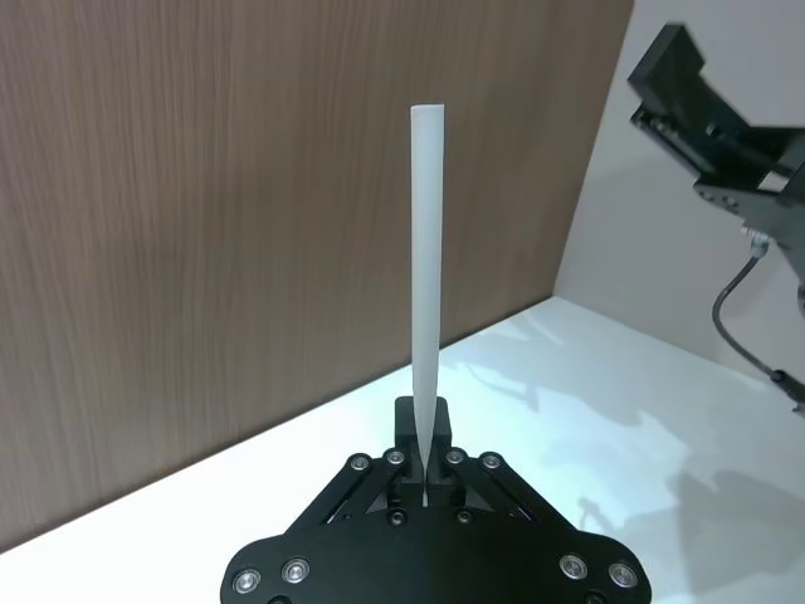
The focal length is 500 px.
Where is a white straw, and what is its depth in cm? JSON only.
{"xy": [425, 116], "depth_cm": 12.8}
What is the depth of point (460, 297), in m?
0.591
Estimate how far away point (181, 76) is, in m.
0.267
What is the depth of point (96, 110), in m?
0.243
